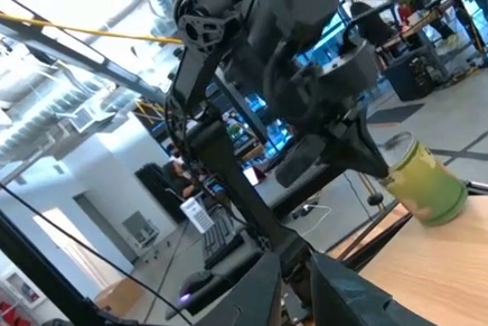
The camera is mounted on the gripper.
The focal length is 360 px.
will need to grip the yellow-green can, how wide is it
(Unit: cm)
Answer: 6.2
In this picture, how far from the camera is the yellow-green can in cm?
Answer: 40.7
The yellow-green can: how long in cm?
Answer: 12.2
